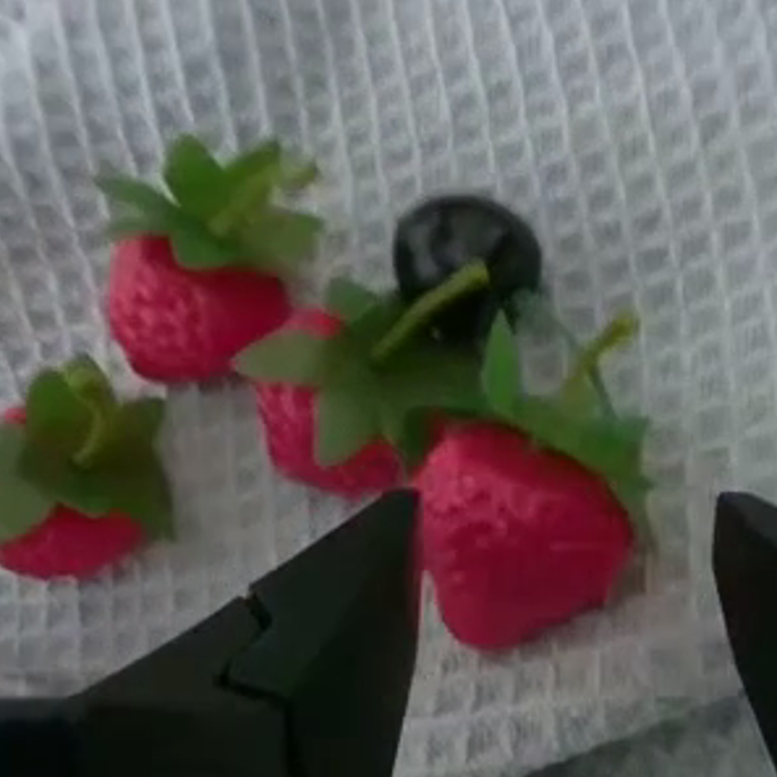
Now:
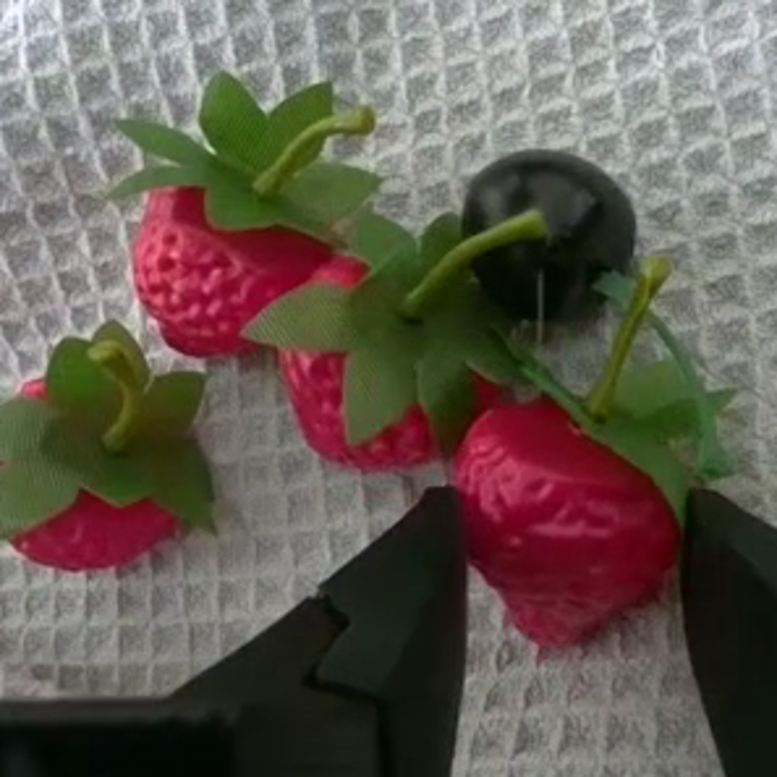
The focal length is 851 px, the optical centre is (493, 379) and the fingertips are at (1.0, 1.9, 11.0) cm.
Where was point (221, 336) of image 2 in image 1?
[189, 364]
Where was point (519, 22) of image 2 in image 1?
[442, 78]
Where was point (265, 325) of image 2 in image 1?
[244, 363]
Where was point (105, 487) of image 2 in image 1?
[78, 501]
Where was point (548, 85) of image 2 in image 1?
[468, 133]
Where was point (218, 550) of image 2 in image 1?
[171, 559]
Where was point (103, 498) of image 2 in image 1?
[78, 510]
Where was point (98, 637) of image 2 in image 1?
[62, 643]
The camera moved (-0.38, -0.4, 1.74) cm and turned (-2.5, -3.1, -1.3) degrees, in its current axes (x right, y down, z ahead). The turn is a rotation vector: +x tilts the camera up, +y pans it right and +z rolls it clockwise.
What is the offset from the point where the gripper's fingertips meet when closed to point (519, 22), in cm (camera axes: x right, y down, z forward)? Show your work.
Same point in image 1: (442, 78)
Lens distortion: small
Without the rotation = (442, 78) rotated by (2.5, 3.1, 1.3) degrees = (495, 35)
Disparity in x = 495 - 519 = -24 px
Pixels from centre = 495 - 493 = 2 px
Depth = (focal length · move right - pixels from centre · move ahead) / disparity = (851 · (-0.38) - 2 · 1.74) / (-24) = (-323.38 - 3.48) / (-24) = -326.86 / (-24) = 13.6 cm
Right of the camera = (x - centre x) · depth / focal length = (519 - 493) · 13.6 / 851 = 0.4 cm
Down from the camera = (y - centre y) · depth / focal length = (22 - 379) · 13.6 / 851 = -5.7 cm
From the fingertips = (right, down, depth) - fingertips = (0.4, -5.7, 13.6) - (1.0, 1.9, 11.0) = (-0.6, -7.6, 2.6) cm
Is that point where the fingertips would close? no
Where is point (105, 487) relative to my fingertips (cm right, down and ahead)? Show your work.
Same point in image 1: (78, 501)
Lens distortion: small
Without the rotation = (78, 501) rotated by (2.5, 3.1, 1.3) degrees = (133, 452)
Disparity in y = 452 - 487 = -35 px
Pixels from centre = 452 - 379 = 73 px
Depth = (focal length · move down - pixels from centre · move ahead) / disparity = (851 · (-0.4) - 73 · 1.74) / (-35) = (-340.4 - 127.02) / (-35) = -467.42 / (-35) = 13.4 cm
Right of the camera = (x - centre x) · depth / focal length = (105 - 493) · 13.4 / 851 = -6.1 cm
Down from the camera = (y - centre y) · depth / focal length = (487 - 379) · 13.4 / 851 = 1.7 cm
From the fingertips = (right, down, depth) - fingertips = (-6.1, 1.7, 13.4) - (1.0, 1.9, 11.0) = (-7.1, -0.2, 2.4) cm
Is that point where the fingertips would close? no
